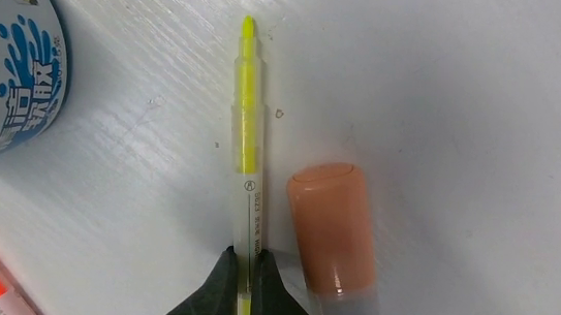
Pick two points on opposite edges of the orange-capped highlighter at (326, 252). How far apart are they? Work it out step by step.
Real size ~ 2.3 cm
Edges: (300, 256), (373, 247)
Size in pixels = sqrt((373 - 300)**2 + (256 - 247)**2) = 74 px
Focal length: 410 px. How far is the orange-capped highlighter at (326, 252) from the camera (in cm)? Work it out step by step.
Depth = focal length * real size / size in pixels = 410 * 2.3 / 74 = 12.7 cm
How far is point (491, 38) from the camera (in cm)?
11.4
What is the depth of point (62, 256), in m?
0.156
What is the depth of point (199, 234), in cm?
14.8
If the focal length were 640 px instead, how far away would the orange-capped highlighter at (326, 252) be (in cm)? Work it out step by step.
Depth = focal length * real size / size in pixels = 640 * 2.3 / 74 = 19.9 cm
